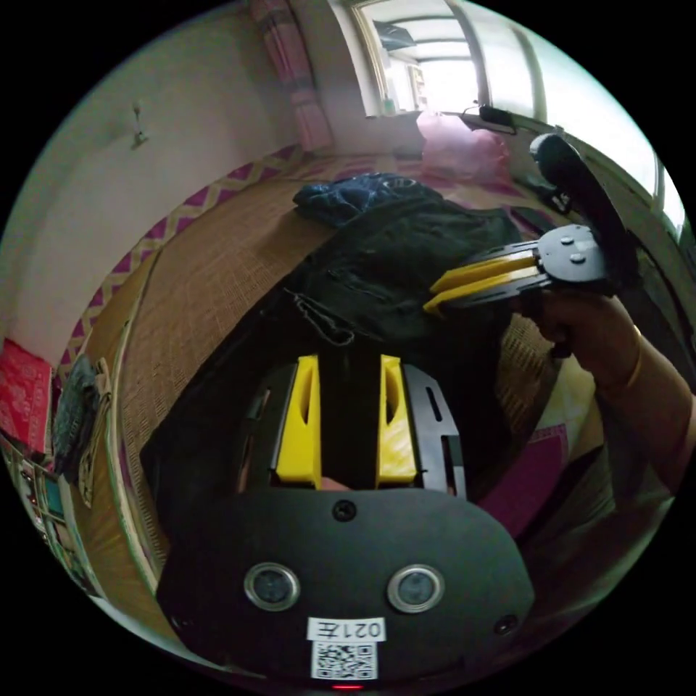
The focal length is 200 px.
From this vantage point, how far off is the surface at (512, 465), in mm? I'd say 144 mm.
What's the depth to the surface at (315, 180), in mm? I'd say 702 mm.
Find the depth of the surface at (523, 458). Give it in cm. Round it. I'd estimate 14 cm.
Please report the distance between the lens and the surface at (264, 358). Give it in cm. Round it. Somewhere near 23 cm.
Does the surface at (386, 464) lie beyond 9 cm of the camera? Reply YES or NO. NO
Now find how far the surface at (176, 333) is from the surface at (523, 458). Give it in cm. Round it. About 59 cm.
